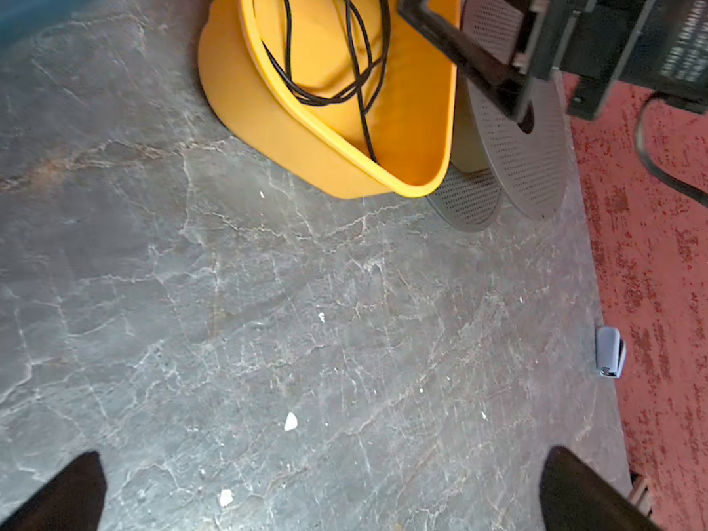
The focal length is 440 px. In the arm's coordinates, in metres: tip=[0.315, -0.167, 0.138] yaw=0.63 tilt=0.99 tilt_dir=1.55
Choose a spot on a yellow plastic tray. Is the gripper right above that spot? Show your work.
Yellow plastic tray: pixel (311, 139)
Going straight down, the gripper lands at: (106, 417)
Error right in the picture ≈ 0.062 m
Error up in the picture ≈ 0.118 m
Picture right, in the arm's axes = (cos(yaw), sin(yaw)) = (cos(0.63), sin(0.63)) = (0.808, 0.589)
Picture up, in the arm's axes = (-sin(yaw), cos(yaw)) = (-0.589, 0.808)
Move = error right · picture right + error up · picture up = 0.062 · (0.808, 0.589) + 0.118 · (-0.589, 0.808) = (-0.019, 0.132) m
New position = tip + move = (0.315, -0.167) + (-0.019, 0.132) = (0.296, -0.035) m
Distance to move = √((-0.019)² + 0.132²) = 0.133 m
Lined up (within 0.02 m)? 0.133 ≥ 0.02, so no
